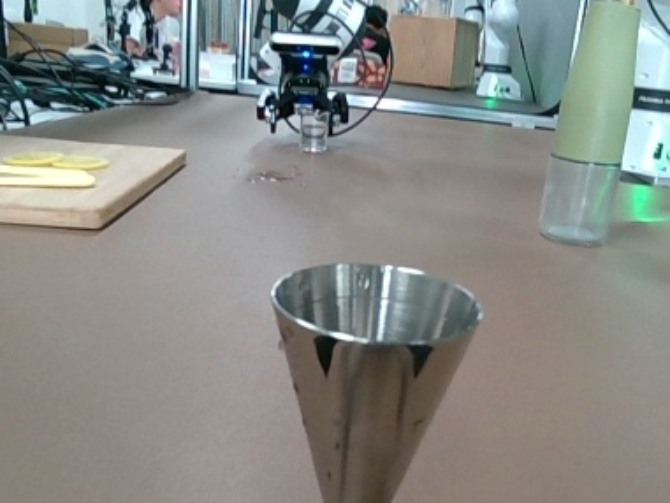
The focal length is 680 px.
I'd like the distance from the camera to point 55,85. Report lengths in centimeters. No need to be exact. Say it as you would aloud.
One hundred forty-six centimetres
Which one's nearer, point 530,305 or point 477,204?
Point 530,305
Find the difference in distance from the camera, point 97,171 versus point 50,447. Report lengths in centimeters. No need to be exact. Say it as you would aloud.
Forty-four centimetres
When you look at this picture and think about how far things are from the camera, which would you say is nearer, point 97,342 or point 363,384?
Point 363,384
